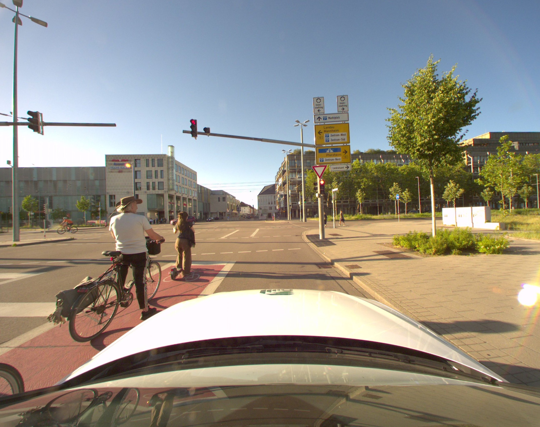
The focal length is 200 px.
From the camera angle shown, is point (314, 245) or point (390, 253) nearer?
point (390, 253)

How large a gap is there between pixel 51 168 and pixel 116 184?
18473mm

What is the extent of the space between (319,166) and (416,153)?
4.81 meters

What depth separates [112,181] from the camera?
6037 cm

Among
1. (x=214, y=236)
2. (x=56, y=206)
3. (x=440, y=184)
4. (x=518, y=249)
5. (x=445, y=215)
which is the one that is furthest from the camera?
(x=440, y=184)

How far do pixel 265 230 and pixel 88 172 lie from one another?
230 ft

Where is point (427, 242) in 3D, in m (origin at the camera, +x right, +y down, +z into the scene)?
(4.83, 0.93, 6.34)

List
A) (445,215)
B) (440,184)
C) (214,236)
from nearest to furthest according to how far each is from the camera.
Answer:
(214,236)
(445,215)
(440,184)

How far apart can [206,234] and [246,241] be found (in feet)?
17.7

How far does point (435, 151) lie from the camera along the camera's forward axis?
7.25 meters

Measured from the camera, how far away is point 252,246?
921cm

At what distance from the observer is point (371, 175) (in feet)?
197

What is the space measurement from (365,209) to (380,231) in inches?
2590

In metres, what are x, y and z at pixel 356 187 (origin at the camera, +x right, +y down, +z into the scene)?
(24.73, -7.22, 60.49)

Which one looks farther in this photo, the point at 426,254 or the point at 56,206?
the point at 56,206

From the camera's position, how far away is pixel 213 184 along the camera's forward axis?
33.9 m

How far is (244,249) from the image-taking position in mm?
8696

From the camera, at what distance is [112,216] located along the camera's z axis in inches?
112

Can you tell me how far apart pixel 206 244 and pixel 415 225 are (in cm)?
1681

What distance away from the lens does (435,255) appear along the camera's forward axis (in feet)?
19.9

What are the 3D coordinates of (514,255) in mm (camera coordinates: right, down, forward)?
(6539, 1158, 5490)

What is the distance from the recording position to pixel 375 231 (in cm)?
1354

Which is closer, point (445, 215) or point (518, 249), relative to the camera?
point (518, 249)
